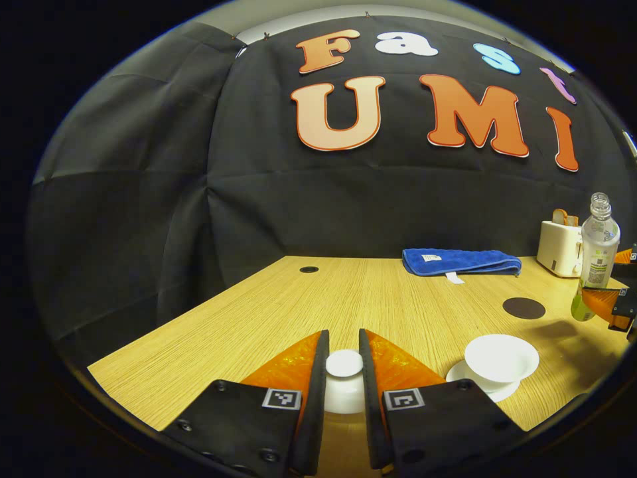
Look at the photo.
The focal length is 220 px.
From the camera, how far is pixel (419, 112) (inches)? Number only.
19.2

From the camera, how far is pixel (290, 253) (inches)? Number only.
30.2

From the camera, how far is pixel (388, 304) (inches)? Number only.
15.0

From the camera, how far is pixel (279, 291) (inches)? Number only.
18.3

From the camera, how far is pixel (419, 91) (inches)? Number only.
18.1

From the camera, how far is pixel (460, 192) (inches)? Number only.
20.7

